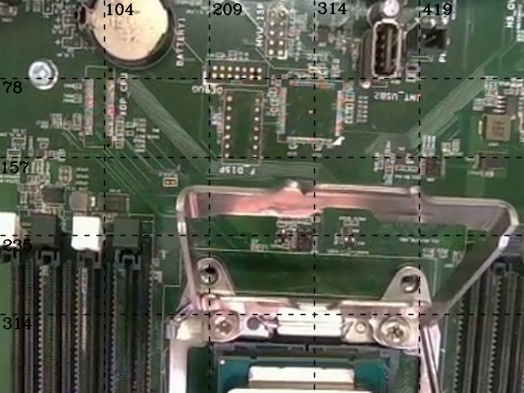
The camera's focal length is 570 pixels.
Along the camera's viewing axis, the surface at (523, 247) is 147 mm out.
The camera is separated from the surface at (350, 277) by 160 mm.
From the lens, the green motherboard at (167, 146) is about 157 mm away.
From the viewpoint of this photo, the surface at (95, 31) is 149 mm away.
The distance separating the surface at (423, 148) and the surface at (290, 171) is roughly 37 mm.
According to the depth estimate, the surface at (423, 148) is 158 mm from the camera.
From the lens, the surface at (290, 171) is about 158 mm away.
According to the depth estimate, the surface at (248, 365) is 154 mm from the camera.
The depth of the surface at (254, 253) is 159 mm.
